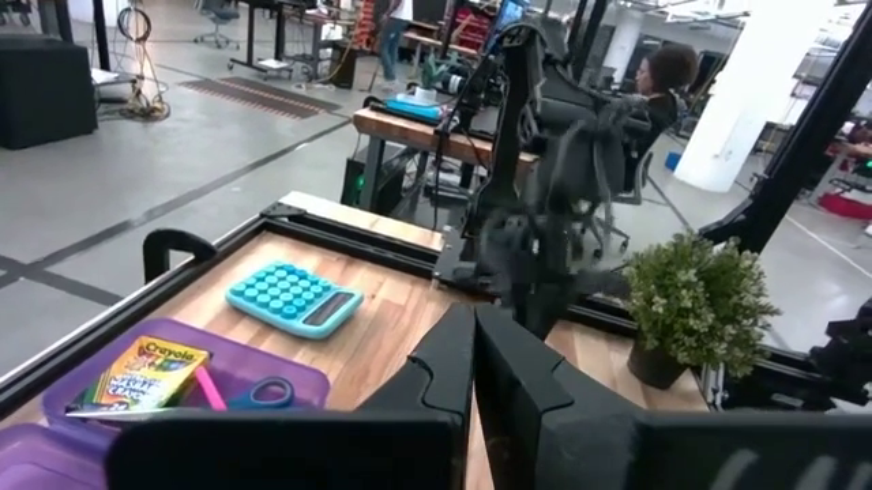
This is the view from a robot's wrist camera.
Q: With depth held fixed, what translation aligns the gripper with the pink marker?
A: left: 23.3 centimeters / down: 22.9 centimeters
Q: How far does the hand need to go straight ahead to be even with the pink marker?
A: approximately 25.9 centimeters
